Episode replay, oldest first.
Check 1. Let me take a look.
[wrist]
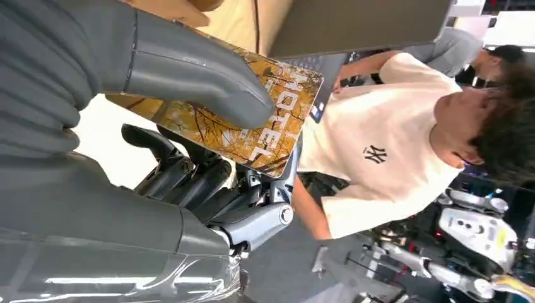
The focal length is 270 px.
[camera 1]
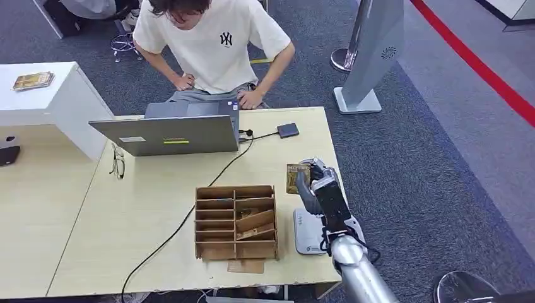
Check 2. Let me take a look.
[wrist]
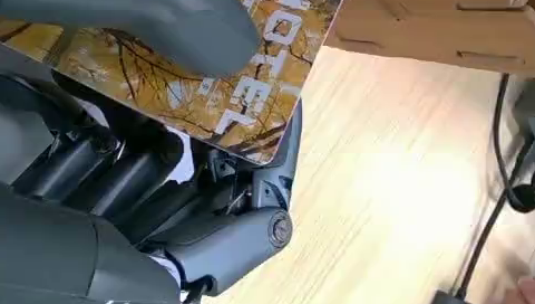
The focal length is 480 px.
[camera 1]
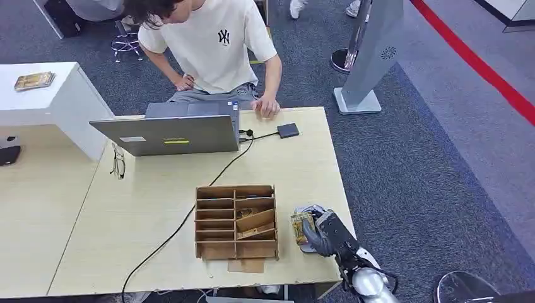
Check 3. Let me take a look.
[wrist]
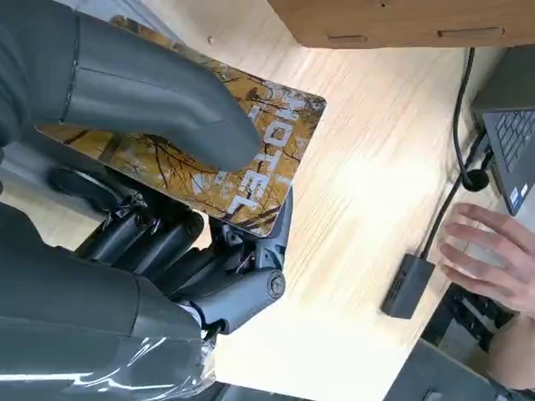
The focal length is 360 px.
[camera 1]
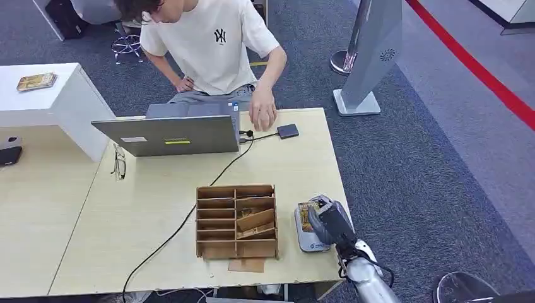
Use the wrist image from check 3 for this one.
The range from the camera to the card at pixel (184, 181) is 0.12 metres.
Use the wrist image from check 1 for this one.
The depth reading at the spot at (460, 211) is 1.72 metres.
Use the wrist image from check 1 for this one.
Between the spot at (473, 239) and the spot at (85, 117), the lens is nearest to the spot at (85, 117).
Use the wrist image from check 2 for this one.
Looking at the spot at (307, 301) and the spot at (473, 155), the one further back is the spot at (473, 155).
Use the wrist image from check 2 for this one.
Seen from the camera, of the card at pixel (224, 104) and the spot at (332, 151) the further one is the spot at (332, 151).
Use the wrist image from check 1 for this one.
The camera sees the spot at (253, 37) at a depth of 0.47 metres.
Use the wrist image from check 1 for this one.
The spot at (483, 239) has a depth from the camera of 1.55 metres.
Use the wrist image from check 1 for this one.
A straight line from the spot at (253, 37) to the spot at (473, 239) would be 1.79 metres long.
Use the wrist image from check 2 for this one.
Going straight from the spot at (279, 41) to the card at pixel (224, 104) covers 0.02 metres.
